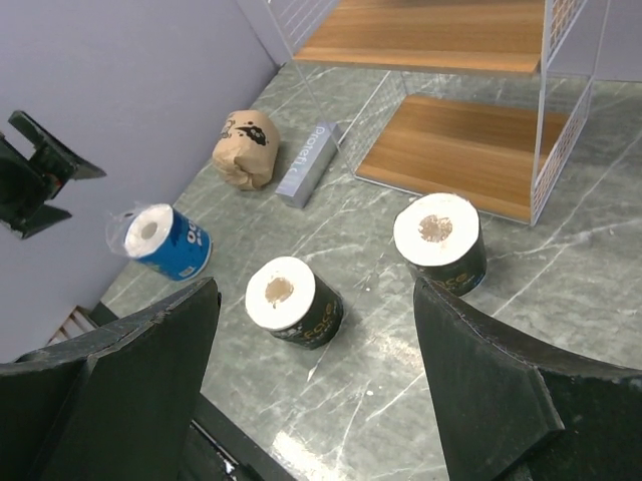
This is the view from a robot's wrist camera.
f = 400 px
Next: the spot at pixel (142, 181) or the spot at pixel (389, 201), which is closer to the camera? Tell me briefly.
=> That would be the spot at pixel (389, 201).
Please tell me the depth of the spot at pixel (140, 205) as seen from the camera. [cm] Tell me briefly.
=> Approximately 84 cm.
which of the spot at pixel (520, 461) and the spot at pixel (252, 144) does the camera see from farther away
Tell me briefly.
=> That would be the spot at pixel (252, 144).
How far off is the spot at pixel (533, 107) from whoever took this picture in cm? Tell me briefly.
=> Around 62 cm.
Find the distance between the spot at pixel (579, 92) and the camera. [cm] Tell me briefly.
=> It's 60 cm away.
